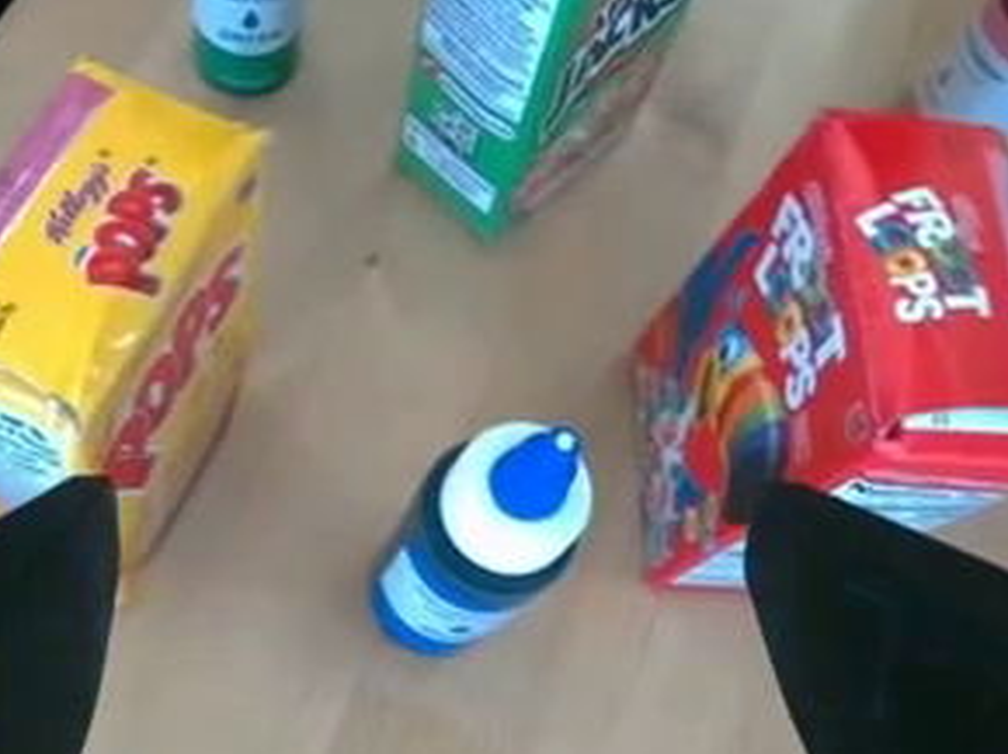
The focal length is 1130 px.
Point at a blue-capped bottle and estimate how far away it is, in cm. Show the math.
Location: (484, 543)
Edge pixels: (413, 498), (557, 576)
Size in pixels = √((557 - 413)² + (576 - 498)²) = 164 px
True size ≈ 3.3 cm
Depth = focal length × true size / size in pixels = 1130 × 3.3 / 164 = 22.7 cm
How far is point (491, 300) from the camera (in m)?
0.34
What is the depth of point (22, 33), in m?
0.37
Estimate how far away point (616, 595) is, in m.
0.31
